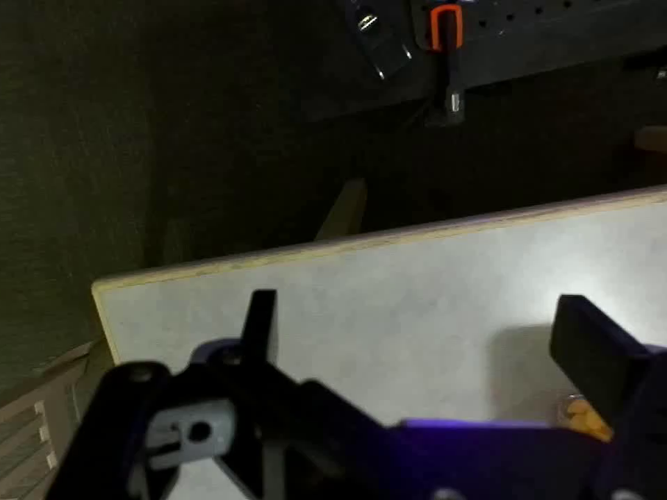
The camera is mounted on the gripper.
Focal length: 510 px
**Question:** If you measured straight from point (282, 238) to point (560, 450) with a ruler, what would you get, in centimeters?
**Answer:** Approximately 135.0cm.

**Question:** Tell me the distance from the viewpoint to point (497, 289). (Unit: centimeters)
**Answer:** Approximately 54.8cm.

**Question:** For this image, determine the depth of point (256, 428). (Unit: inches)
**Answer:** Approximately 3.9in.

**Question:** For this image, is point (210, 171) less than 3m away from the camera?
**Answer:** Yes.

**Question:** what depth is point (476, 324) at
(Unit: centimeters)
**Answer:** Approximately 56.0cm.

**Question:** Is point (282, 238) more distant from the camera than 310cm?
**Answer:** No.

